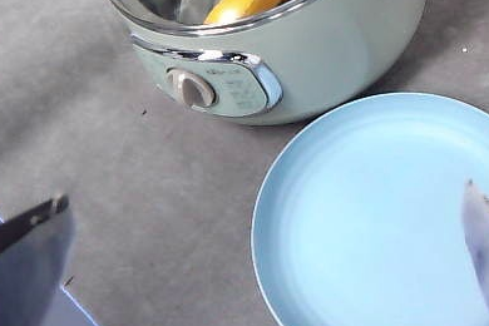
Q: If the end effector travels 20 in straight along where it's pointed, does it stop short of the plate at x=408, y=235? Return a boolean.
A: false
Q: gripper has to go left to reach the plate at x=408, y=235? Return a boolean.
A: false
